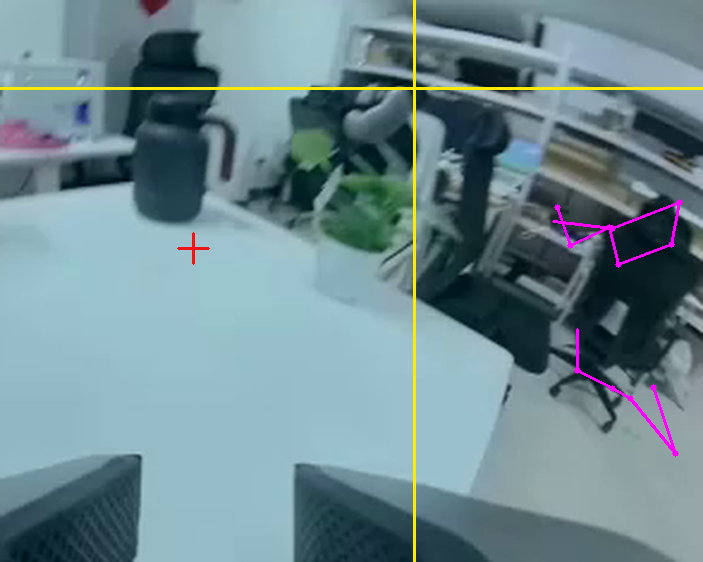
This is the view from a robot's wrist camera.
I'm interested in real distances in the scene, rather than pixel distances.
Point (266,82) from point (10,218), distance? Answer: They're about 2.7m apart.
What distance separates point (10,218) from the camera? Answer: It's about 0.4m away.
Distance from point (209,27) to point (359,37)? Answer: Roughly 1.7m in a straight line.
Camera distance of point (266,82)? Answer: Around 2.7m.
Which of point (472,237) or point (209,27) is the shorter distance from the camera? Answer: Point (472,237) is closer to the camera.
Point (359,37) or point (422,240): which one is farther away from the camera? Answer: Point (359,37).
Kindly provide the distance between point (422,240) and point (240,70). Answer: About 1.9m, straight-line.
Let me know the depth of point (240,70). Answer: Around 2.4m.
